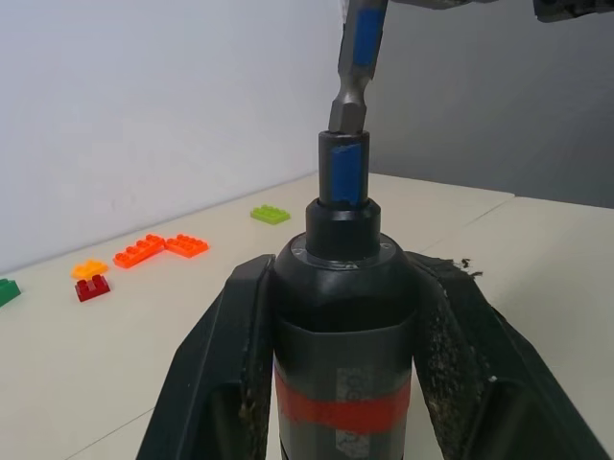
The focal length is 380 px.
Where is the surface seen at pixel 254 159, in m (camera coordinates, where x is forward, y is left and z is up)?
(0.738, 0.102, 0.141)

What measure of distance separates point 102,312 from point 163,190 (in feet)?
0.962

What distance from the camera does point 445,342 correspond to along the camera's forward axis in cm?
6.9

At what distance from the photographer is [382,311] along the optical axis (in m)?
0.077

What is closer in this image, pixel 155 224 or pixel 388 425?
pixel 388 425

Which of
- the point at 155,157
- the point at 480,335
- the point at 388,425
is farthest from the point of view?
the point at 155,157

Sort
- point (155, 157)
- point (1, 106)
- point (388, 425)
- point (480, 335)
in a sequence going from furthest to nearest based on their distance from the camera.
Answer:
1. point (155, 157)
2. point (1, 106)
3. point (388, 425)
4. point (480, 335)

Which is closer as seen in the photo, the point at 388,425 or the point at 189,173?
the point at 388,425

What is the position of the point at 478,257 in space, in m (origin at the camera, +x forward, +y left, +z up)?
(0.403, -0.182, -0.027)

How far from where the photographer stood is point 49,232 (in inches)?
21.48

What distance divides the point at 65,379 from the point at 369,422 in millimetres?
308

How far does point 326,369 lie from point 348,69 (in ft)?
0.202

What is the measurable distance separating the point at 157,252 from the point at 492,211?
1.526ft

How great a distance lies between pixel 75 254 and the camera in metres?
0.558

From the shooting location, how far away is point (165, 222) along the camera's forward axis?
651 millimetres

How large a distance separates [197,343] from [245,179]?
0.688m

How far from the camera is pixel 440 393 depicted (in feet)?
0.234

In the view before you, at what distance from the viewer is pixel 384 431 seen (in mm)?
87

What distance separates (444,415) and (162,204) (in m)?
0.641

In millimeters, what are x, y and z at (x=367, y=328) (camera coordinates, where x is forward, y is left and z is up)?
(76, -12, -19)

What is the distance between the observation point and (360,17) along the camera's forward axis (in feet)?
0.235

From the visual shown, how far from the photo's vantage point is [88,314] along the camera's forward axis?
392 millimetres

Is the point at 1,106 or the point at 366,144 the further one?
the point at 1,106
